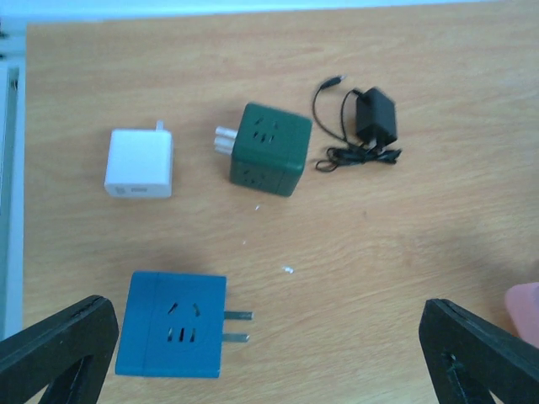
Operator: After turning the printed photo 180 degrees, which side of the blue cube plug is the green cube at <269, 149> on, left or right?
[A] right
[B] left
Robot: B
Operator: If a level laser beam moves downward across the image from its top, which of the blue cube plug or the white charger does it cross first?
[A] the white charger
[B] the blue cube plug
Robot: A
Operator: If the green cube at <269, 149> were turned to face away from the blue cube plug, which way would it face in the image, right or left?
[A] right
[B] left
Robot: A
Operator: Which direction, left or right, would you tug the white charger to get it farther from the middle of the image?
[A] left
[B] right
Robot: A
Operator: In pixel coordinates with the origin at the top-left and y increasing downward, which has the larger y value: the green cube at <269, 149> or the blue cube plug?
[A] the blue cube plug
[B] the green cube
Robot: A
